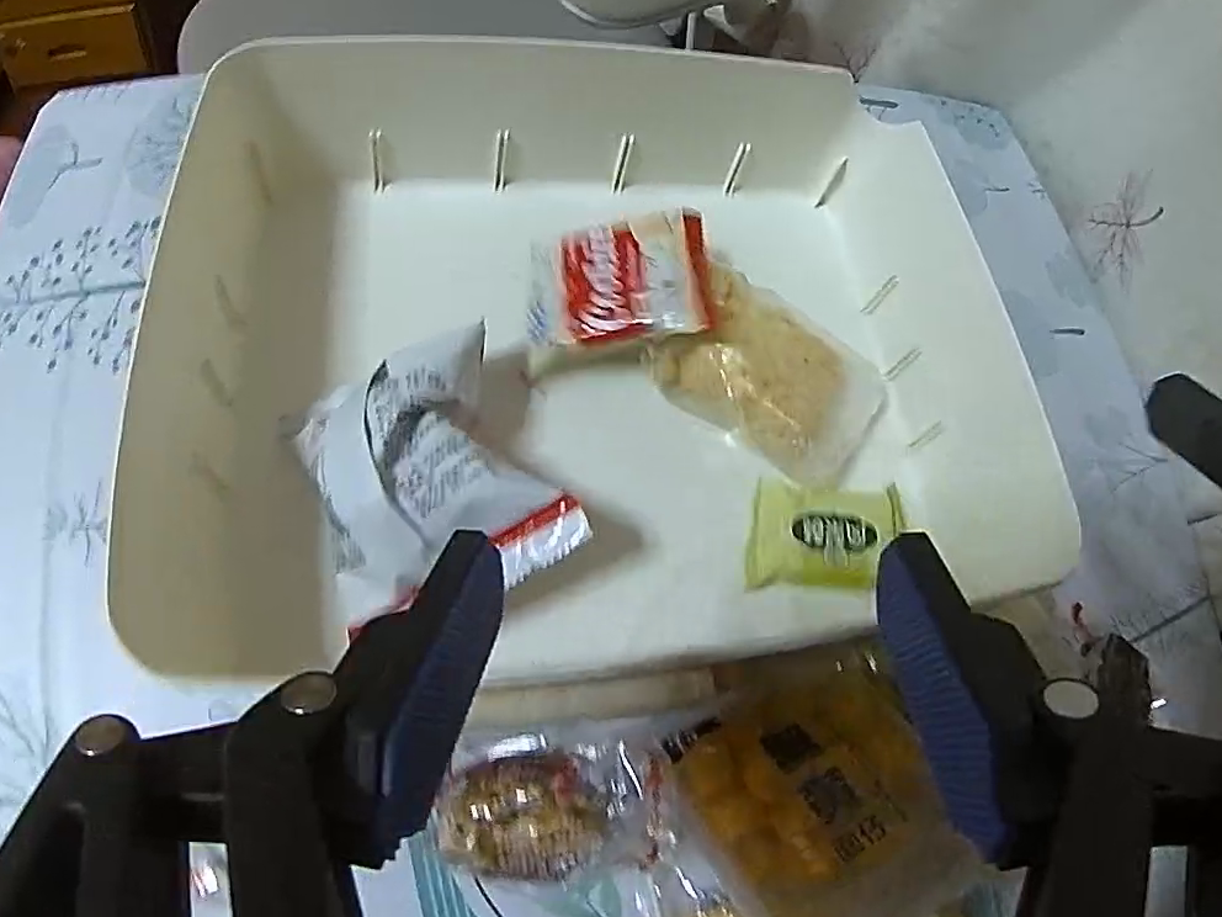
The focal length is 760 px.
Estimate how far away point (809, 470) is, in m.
0.315
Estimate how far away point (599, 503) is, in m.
0.289
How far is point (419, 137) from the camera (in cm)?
31.5
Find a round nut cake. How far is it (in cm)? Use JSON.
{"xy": [520, 814], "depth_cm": 20.0}
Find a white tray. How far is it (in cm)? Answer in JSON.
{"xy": [536, 56], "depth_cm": 29.0}
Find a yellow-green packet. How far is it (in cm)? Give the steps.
Pixel: (824, 535)
Edges: (822, 588), (828, 489)
Apparent span = √((828 − 822)² + (588 − 489)²) = 99 px
Actual span ≈ 4.0 cm
Depth = focal length × actual span / apparent span = 760 × 4.0 / 99 = 30.7 cm
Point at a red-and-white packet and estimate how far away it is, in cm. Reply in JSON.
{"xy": [630, 292], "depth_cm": 29.2}
